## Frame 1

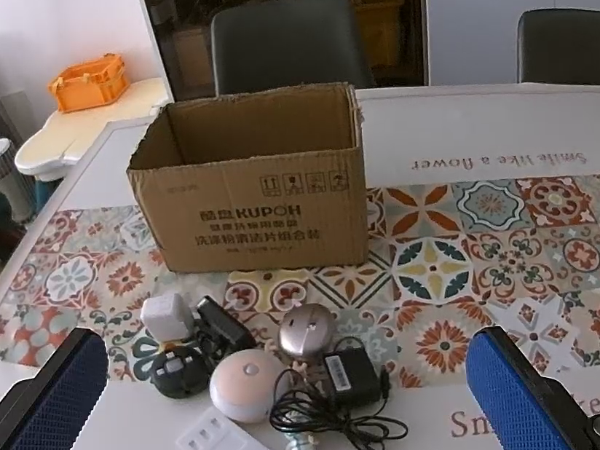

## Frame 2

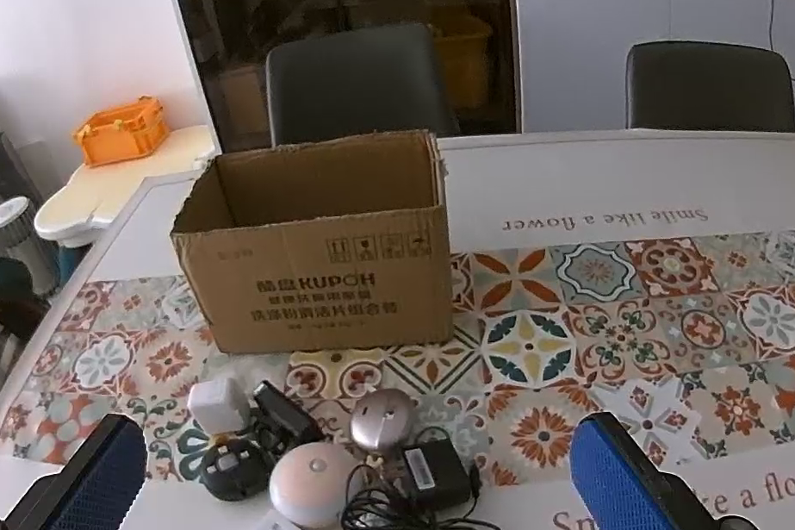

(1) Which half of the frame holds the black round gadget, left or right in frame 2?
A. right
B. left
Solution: B. left
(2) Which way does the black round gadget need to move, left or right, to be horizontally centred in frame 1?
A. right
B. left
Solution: A. right
